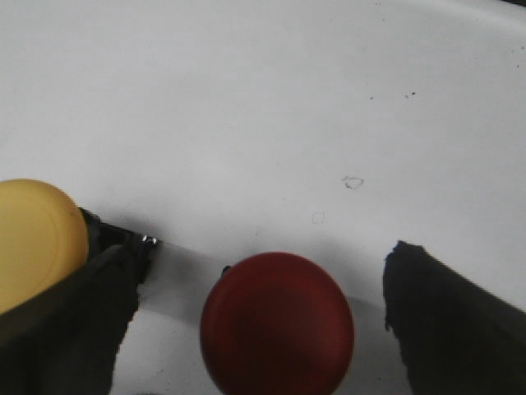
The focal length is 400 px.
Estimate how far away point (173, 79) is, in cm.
20.1
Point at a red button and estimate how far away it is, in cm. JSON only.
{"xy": [278, 331], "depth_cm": 10.1}
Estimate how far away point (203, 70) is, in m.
0.202
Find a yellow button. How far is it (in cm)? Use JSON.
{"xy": [43, 225], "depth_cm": 10.7}
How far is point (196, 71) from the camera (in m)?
0.202
